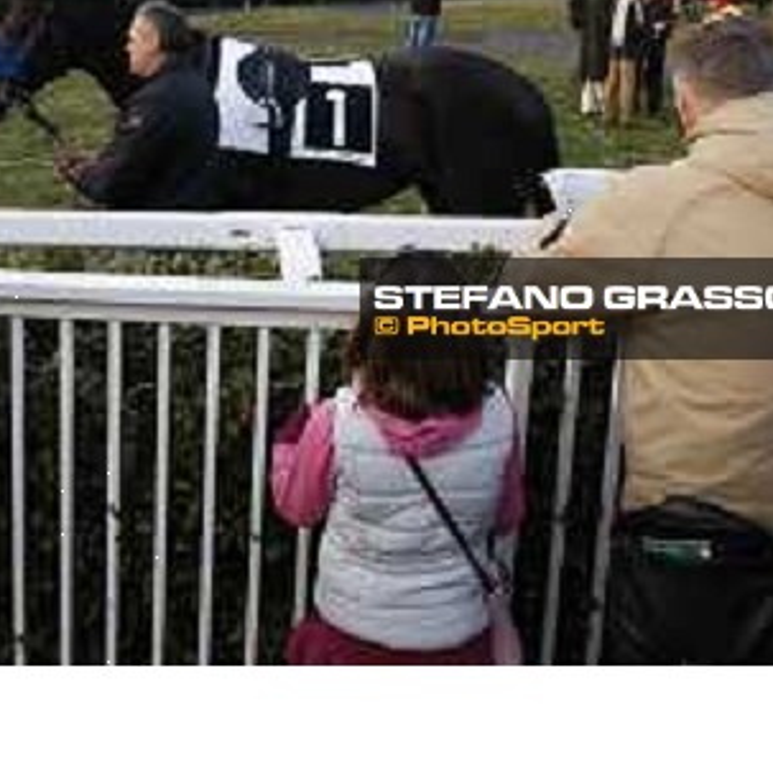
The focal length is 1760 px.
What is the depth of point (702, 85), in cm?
271.1
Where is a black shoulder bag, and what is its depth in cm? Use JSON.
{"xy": [728, 554], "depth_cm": 271.5}
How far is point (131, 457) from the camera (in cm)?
324.8
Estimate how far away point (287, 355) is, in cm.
317.5
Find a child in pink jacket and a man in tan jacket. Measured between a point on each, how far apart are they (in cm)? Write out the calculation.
Child in pink jacket: at (404, 498), depth ~ 275.4 cm
Man in tan jacket: at (746, 401), depth ~ 269.6 cm
Difference in the image plane ~ 54.1 cm
Depth difference = 275.4 - 269.6 = 5.8 cm
Straight-line distance = sqrt(difference in the image plane**2 + depth difference**2) = sqrt(54.1**2 + 5.8**2) = 54.4 cm
